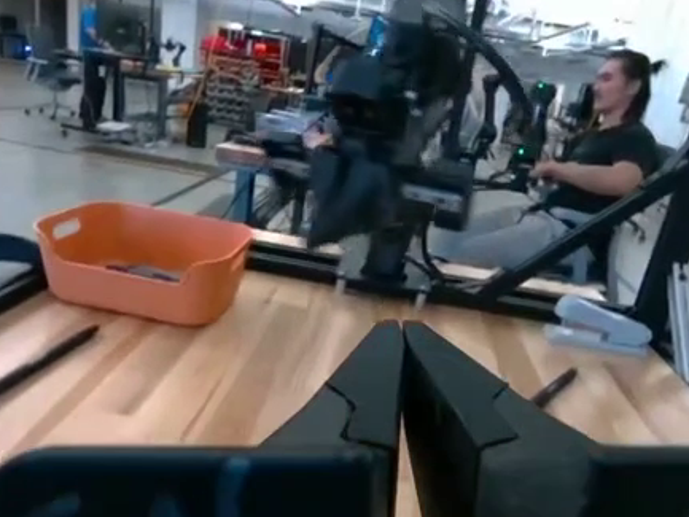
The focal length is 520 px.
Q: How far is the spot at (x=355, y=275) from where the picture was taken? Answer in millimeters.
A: Roughly 689 millimeters.
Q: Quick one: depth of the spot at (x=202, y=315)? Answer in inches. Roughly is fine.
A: Roughly 21 inches.
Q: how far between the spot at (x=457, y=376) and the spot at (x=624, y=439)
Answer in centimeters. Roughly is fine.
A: Roughly 47 centimeters.
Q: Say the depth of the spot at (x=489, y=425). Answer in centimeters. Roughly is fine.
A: Roughly 6 centimeters.
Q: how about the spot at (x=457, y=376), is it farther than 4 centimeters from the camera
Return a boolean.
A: True
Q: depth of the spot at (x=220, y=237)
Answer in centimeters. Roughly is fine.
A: Roughly 62 centimeters.
